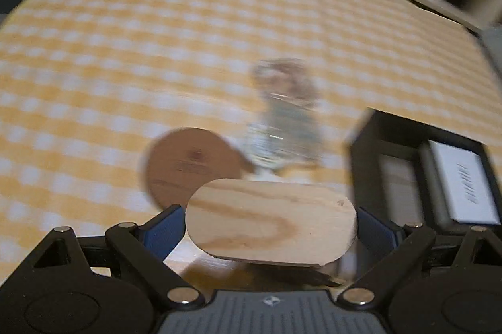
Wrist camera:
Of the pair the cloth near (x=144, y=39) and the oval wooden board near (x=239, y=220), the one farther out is the cloth.
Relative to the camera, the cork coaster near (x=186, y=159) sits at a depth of 28.0 centimeters.
